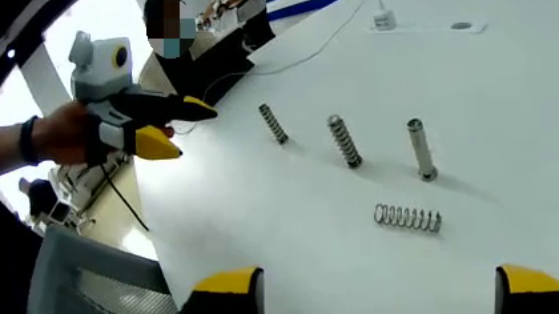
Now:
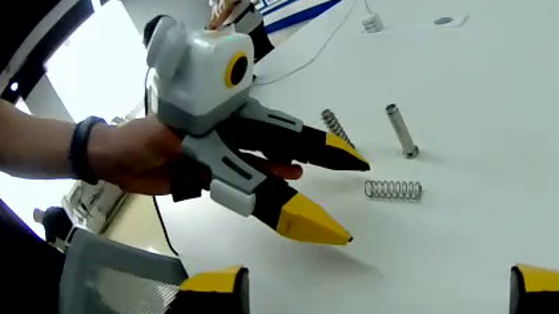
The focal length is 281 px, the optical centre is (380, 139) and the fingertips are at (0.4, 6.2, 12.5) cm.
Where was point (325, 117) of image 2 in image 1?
[332, 124]
